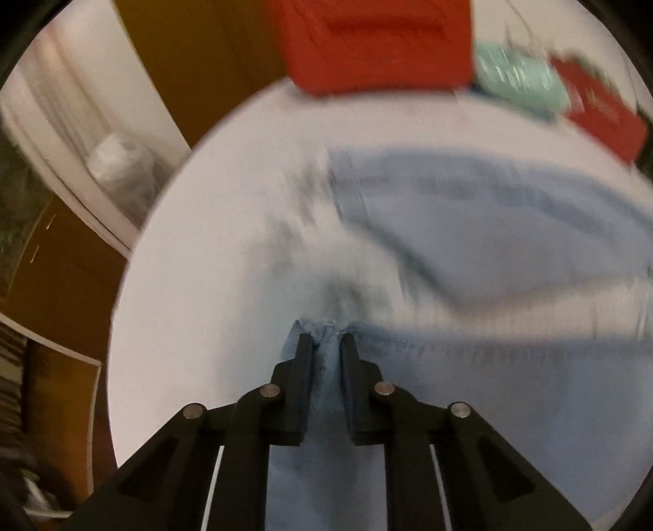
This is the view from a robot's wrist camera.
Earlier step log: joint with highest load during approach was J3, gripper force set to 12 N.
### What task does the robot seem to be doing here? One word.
Folding

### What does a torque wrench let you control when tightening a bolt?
How much turning force is applied

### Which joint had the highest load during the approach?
J3 had the highest load during the approach.

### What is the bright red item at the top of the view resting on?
It's resting on the white round table, near its far edge.

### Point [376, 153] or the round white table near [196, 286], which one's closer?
round white table near [196, 286]

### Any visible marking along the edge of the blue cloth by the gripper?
Yes, there's a stitched seam running along its edge.

